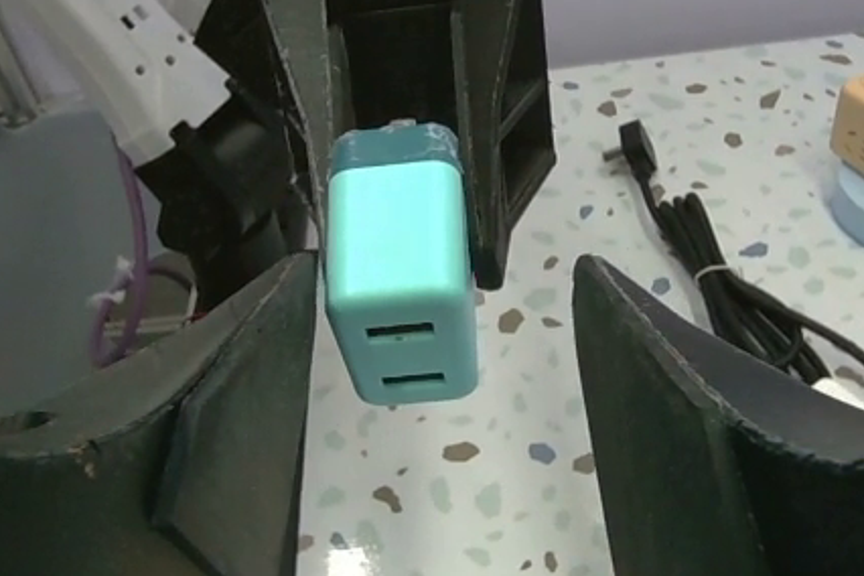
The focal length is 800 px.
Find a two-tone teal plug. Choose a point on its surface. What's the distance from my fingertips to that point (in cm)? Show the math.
Where the fingertips would meet: pixel (442, 274), depth ≈ 14.9 cm
Two-tone teal plug: pixel (400, 282), depth ≈ 13.9 cm
Forward = object depth − fingertip depth = 13.9 − 14.9 = -1.0 cm
Right of the fingertips ≈ -0.7 cm
Down from the fingertips ≈ 0.0 cm
Distance = √(forward² + right² + down²) = √((-1.0)² + (-0.7)² + 0.0²) = 1.2 cm
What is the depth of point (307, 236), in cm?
59.8
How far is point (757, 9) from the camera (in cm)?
77.4
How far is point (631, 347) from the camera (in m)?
0.10
